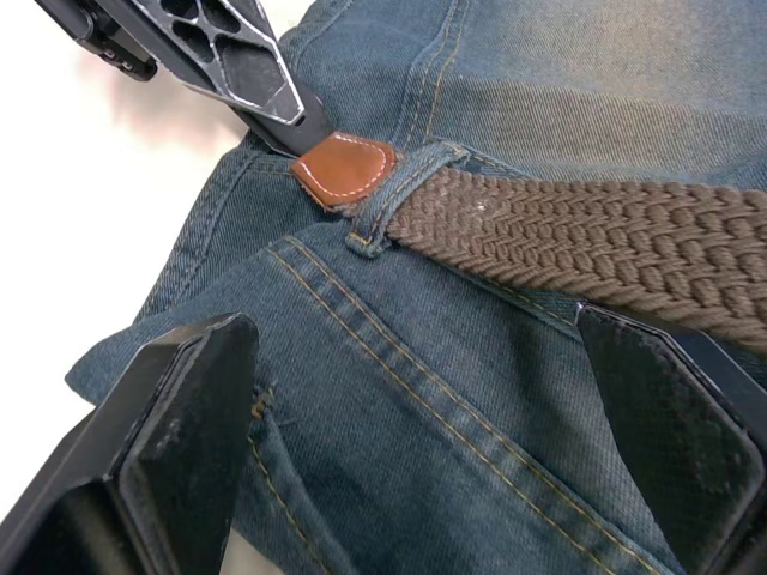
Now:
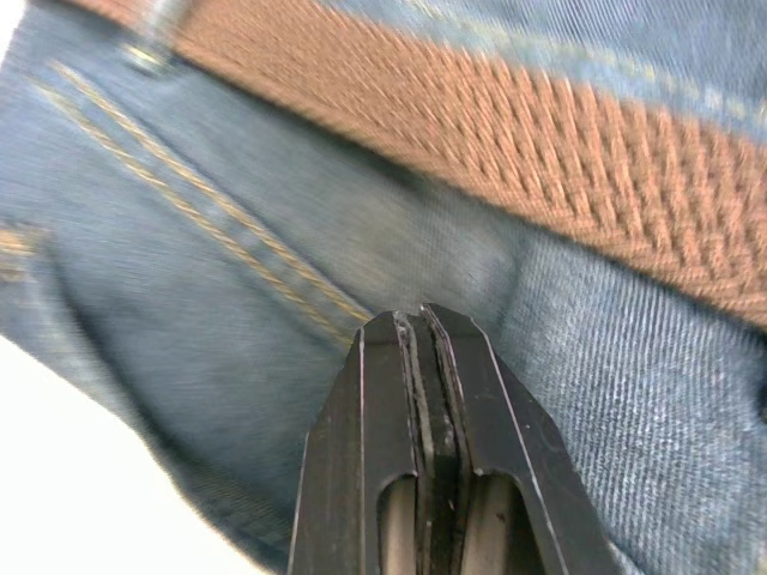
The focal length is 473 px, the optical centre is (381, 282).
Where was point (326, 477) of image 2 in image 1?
on the gripper
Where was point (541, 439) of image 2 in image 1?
on the gripper
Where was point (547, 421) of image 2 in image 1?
on the gripper
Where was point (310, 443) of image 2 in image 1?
on the gripper
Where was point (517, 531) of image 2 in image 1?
on the gripper
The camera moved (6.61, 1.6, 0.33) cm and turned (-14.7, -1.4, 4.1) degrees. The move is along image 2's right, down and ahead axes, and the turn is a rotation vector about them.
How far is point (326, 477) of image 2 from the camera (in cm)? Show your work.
Match in image 1: it moves with the camera, so can't triangulate
Estimated depth ≈ 5.6 cm
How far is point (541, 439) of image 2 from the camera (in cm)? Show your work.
Match in image 1: it moves with the camera, so can't triangulate
Estimated depth ≈ 6.1 cm
